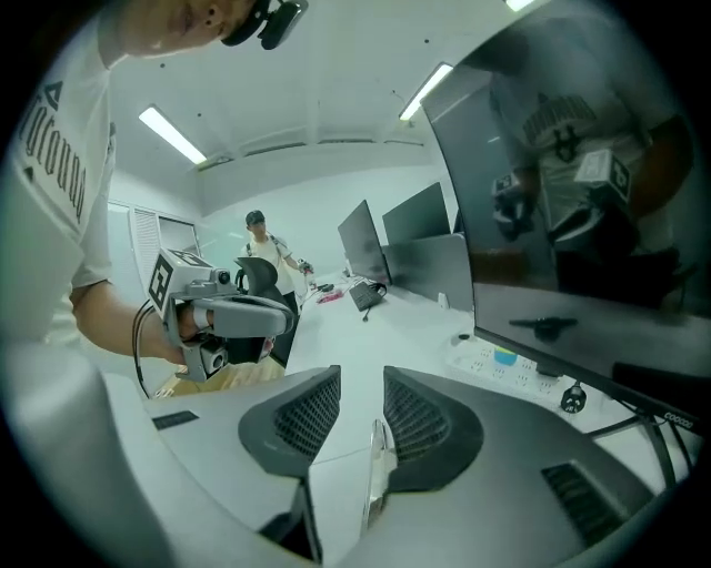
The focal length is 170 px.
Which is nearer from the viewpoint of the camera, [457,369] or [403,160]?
[457,369]

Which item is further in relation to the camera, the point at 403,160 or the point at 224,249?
the point at 403,160

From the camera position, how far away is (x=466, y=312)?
1.631ft

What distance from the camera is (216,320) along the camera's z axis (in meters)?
0.138

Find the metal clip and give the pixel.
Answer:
(378, 472)

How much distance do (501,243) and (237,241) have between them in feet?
11.240

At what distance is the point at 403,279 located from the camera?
0.840m

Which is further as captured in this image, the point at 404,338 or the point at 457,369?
the point at 404,338

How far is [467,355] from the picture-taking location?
0.289 meters

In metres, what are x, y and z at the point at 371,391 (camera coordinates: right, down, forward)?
(0.025, 0.226, 0.318)

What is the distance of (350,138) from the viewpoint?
9.872 feet

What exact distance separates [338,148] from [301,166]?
89.9cm

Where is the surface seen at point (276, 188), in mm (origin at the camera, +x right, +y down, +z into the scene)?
(-1557, -1806, 2679)

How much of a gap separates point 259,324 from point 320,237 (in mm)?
2957

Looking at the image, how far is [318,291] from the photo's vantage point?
132.5cm

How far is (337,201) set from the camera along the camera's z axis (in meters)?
2.943

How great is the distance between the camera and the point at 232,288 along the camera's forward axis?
209 millimetres

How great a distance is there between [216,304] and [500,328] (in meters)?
0.345
